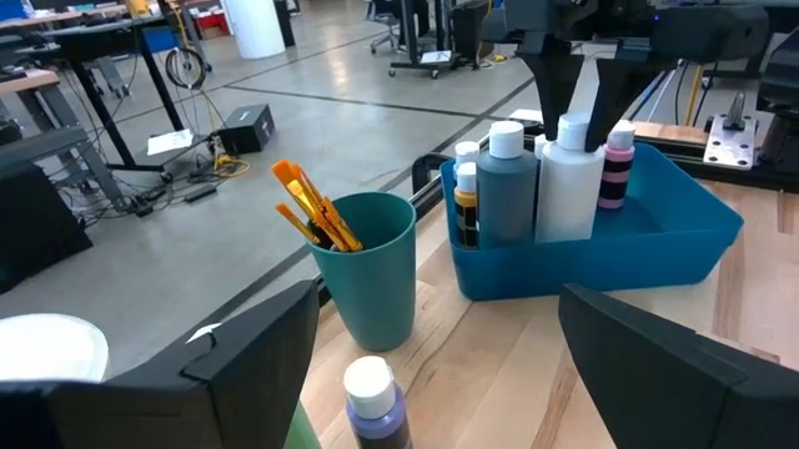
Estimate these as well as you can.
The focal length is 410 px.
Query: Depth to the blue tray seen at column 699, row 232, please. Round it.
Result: 34 centimetres
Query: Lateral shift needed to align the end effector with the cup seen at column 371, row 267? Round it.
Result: left by 3 centimetres
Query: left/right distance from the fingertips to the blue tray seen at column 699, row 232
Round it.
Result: right by 24 centimetres
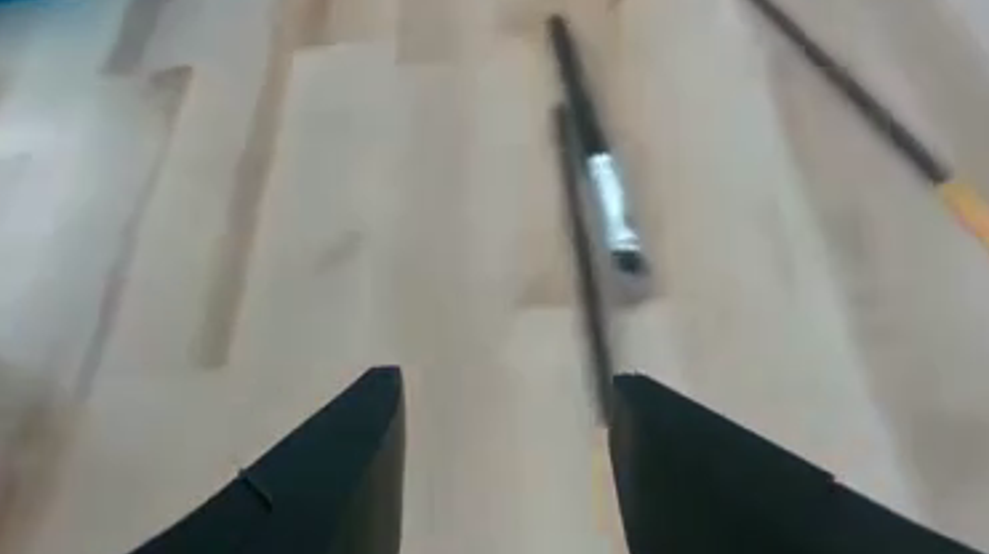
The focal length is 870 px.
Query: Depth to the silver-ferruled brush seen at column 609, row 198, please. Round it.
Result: 27 centimetres
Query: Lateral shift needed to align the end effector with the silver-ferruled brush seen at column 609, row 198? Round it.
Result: right by 5 centimetres
